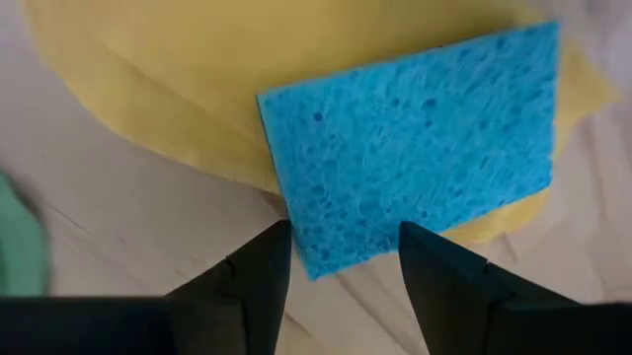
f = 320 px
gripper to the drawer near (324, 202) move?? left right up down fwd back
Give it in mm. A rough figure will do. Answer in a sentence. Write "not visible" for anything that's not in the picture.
not visible
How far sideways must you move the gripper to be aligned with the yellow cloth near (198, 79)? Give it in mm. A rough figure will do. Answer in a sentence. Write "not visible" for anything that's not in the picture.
The TCP must translate sideways to align with the yellow cloth near (198, 79), by 46 mm left.
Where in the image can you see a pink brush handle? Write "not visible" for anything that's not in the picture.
not visible
